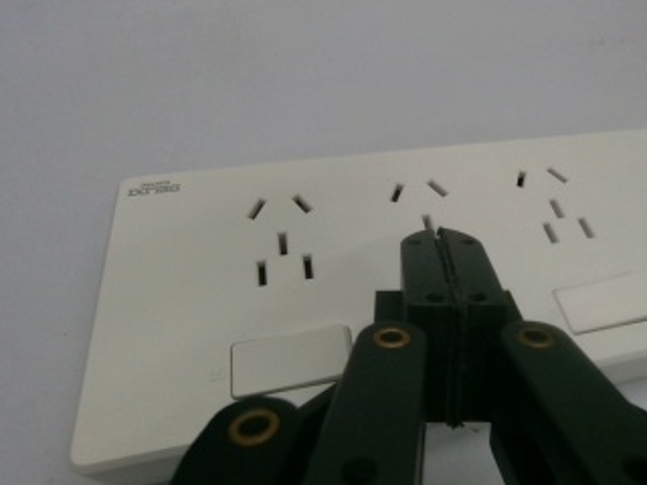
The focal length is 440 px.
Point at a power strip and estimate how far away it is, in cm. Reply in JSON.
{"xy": [643, 257], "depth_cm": 13.4}
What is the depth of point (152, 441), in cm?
9.4
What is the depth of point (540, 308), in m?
0.121
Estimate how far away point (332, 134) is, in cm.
19.0
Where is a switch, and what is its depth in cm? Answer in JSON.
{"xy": [613, 302], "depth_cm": 12.3}
